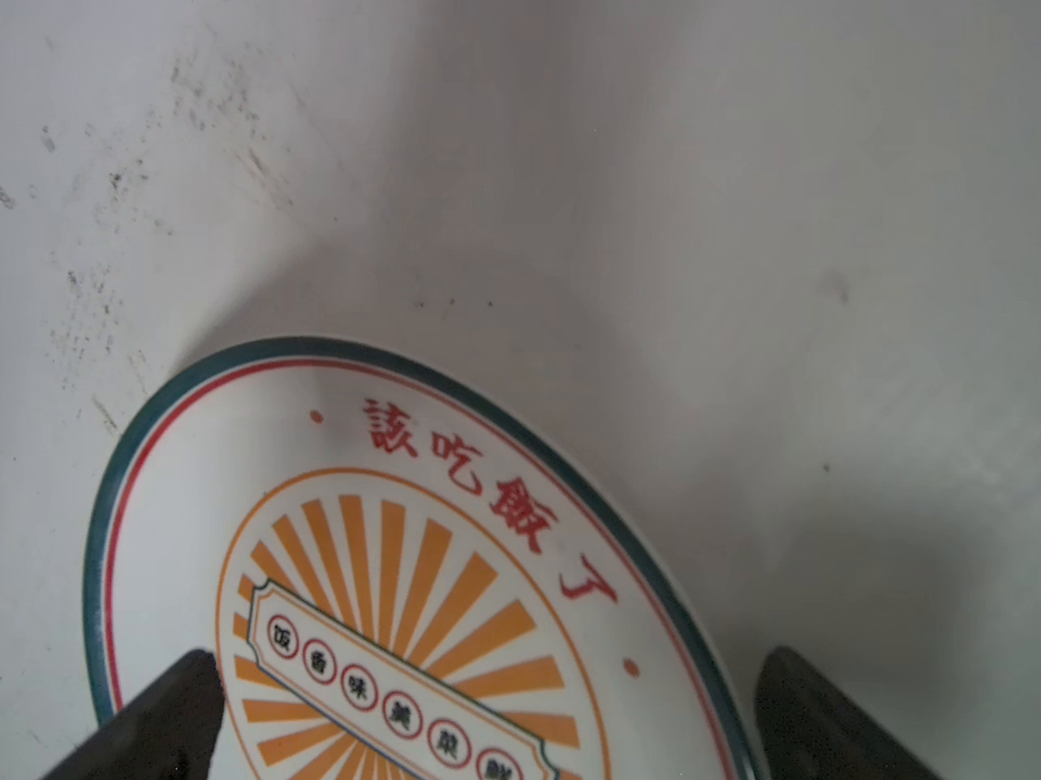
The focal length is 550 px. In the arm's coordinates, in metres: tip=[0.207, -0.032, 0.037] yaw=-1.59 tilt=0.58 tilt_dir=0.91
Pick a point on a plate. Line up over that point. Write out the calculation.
Plate: pixel (474, 684)
Where the gripper would land: (527, 618)
Error right in the image ≈ -0.013 m
Error up in the image ≈ -0.017 m
Image right, in the arm's axes = (cos(yaw), sin(yaw)) = (cos(-1.59), sin(-1.59)) = (-0.019, -1.000)
Image up, in the arm's axes = (-sin(yaw), cos(yaw)) = (1.000, -0.019)
Move = error right × image right + error up × image up = -0.013 × (-0.019, -1.000) + (-0.017) × (1.000, -0.019) = (-0.017, 0.013) m
New position = tip + move = (0.207, -0.032) + (-0.017, 0.013) = (0.190, -0.019) m
Length of the move = √((-0.017)² + 0.013²) = 0.021 m
Lined up already (within 0.02 m)? 0.021 ≥ 0.02, so no
